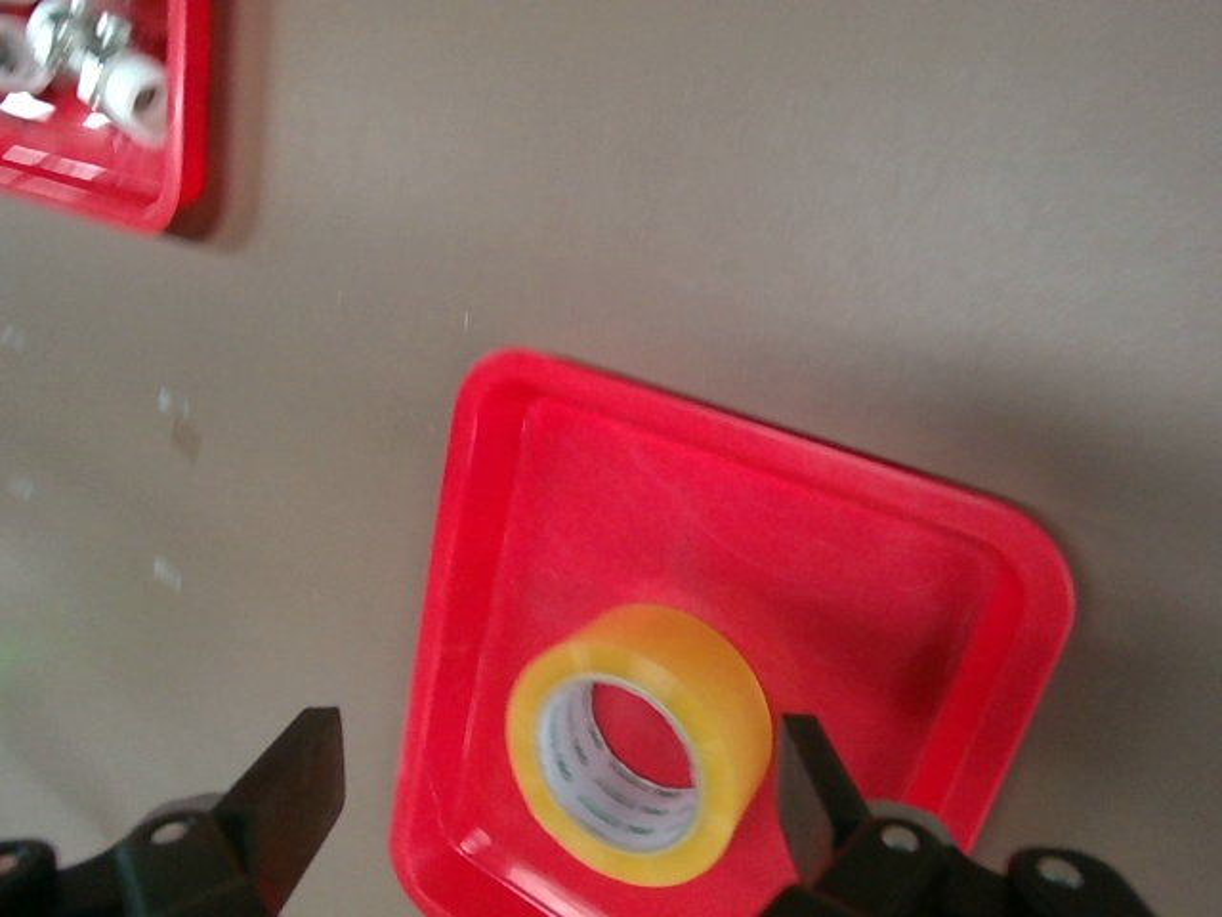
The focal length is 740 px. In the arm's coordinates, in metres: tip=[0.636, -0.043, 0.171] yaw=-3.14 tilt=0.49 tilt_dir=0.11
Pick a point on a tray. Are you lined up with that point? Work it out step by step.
Tray: at (823, 518)
Spot straight below the gripper: (777, 539)
Gap right in the picture ~ 0.019 m
Gap up in the picture ~ 0.011 m
Picture right, in the arm's axes = (cos(yaw), sin(yaw)) = (cos(-3.14), sin(-3.14)) = (-1.000, -0.002)
Picture up, in the arm's axes = (-sin(yaw), cos(yaw)) = (0.002, -1.000)
Move = gap right * picture right + gap up * picture up = 0.019 * (-1.000, -0.002) + 0.011 * (0.002, -1.000) = (-0.019, -0.011) m
Goal = tip + move = (0.636, -0.043) + (-0.019, -0.011) = (0.617, -0.054) m
Length of the move = sqrt((-0.019)**2 + (-0.011)**2) = 0.022 m
Lined up (within 0.02 m)? 0.022 >= 0.02, so no
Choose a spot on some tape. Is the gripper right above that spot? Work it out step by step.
Tape: at (642, 744)
Spot straight below the gripper: (777, 539)
Gap right in the picture ~ -0.066 m
Gap up in the picture ~ -0.114 m
Picture right, in the arm's axes = (cos(yaw), sin(yaw)) = (cos(-3.14), sin(-3.14)) = (-1.000, -0.002)
Picture up, in the arm's axes = (-sin(yaw), cos(yaw)) = (0.002, -1.000)
Move = gap right * picture right + gap up * picture up = -0.066 * (-1.000, -0.002) + (-0.114) * (0.002, -1.000) = (0.066, 0.114) m
Goal = tip + move = (0.636, -0.043) + (0.066, 0.114) = (0.702, 0.071) m
Length of the move = sqrt(0.066**2 + 0.114**2) = 0.132 m
Lined up (within 0.02 m)? 0.132 >= 0.02, so no
